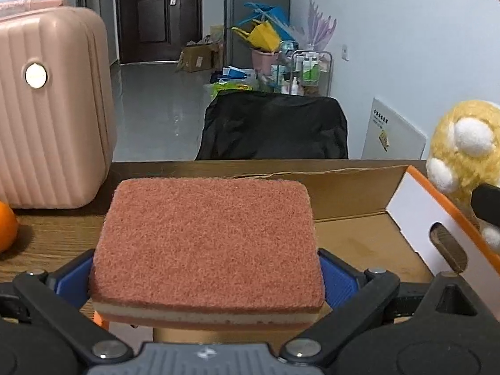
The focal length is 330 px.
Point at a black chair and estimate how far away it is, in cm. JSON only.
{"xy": [276, 127], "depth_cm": 113.1}
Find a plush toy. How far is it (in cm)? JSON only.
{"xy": [484, 158], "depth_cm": 12.6}
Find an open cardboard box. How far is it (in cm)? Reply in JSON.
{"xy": [356, 189], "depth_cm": 35.2}
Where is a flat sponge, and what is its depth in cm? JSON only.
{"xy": [205, 242], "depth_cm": 13.5}
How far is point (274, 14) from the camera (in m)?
2.194
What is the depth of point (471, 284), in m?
0.225
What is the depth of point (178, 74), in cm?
390.2
